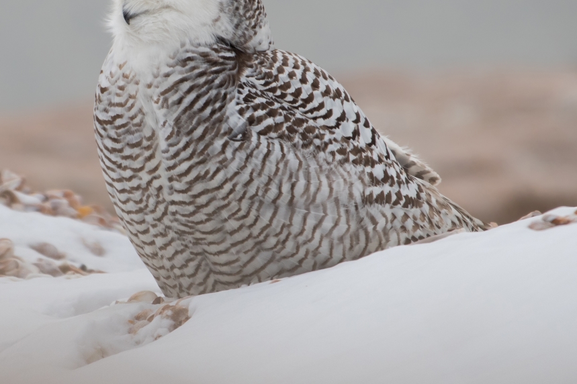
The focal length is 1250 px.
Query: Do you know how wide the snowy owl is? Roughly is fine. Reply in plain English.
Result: Something like 26 cm.
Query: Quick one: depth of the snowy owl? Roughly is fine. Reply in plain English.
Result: 122 cm, roughly.
